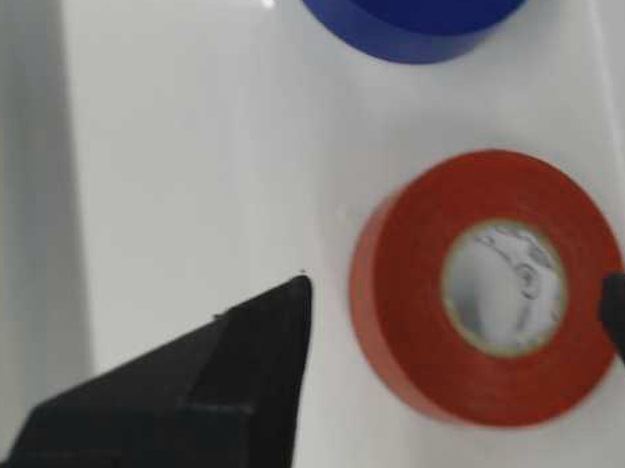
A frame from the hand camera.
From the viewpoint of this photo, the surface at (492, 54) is 268 mm away.
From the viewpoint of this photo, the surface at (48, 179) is 226 mm away.
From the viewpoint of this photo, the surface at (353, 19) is 242 mm away.
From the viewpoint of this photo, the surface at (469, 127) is 260 mm away.
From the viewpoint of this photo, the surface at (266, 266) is 236 mm away.
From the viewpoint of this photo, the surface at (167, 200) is 233 mm away.
